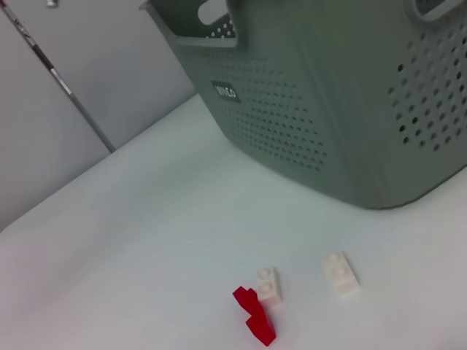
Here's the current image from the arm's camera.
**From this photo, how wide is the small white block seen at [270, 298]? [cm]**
1.5 cm

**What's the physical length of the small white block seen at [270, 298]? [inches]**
1.2 in

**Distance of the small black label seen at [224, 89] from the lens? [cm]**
43.1 cm

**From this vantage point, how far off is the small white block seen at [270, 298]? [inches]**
12.7 in

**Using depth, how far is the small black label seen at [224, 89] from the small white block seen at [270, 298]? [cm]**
20.8 cm

